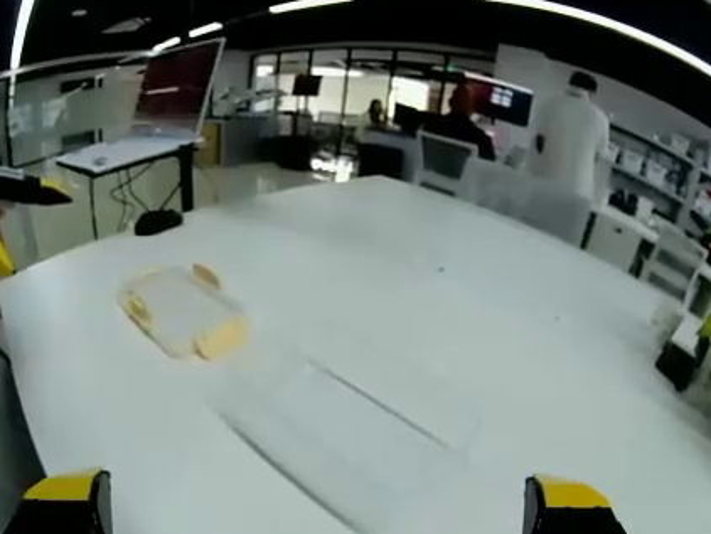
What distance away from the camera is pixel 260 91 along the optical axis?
17.319ft

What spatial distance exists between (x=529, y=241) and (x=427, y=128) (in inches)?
71.66

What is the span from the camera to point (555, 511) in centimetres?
7.0

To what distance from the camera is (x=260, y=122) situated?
5071 millimetres

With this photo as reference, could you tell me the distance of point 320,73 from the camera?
216.50 inches

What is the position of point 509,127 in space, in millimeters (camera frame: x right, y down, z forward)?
(1639, -1514, 3329)

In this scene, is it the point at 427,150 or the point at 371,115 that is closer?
the point at 427,150

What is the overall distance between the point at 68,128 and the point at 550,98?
6210 mm

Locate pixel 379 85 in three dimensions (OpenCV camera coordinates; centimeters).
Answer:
(48.3, -308.9, 547.9)

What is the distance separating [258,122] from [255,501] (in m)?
5.605

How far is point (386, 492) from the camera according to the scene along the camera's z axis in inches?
8.67

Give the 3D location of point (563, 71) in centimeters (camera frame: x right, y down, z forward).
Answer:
(358.8, -344.3, 464.5)

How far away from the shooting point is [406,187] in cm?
116.5

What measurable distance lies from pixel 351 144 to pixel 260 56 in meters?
2.421

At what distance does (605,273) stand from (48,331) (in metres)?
1.154

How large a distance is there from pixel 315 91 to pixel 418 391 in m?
5.138

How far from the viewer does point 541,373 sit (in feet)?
1.232

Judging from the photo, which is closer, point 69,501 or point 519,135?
point 69,501

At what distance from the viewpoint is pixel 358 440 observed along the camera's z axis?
0.261 meters

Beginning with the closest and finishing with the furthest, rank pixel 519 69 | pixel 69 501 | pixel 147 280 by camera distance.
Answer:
pixel 69 501, pixel 147 280, pixel 519 69

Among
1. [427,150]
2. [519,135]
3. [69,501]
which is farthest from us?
[519,135]

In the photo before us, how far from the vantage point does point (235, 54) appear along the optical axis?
17.499 ft

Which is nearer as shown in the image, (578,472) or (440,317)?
(578,472)
